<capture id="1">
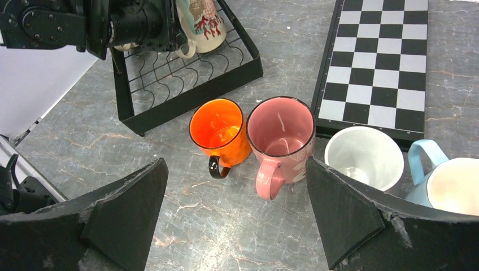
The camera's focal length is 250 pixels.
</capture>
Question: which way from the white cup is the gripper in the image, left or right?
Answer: Left

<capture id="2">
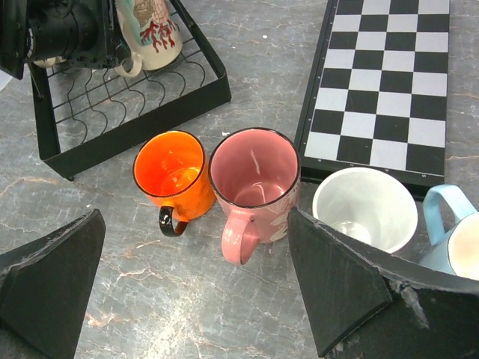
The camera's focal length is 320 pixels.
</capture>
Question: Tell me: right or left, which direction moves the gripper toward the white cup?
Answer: Right

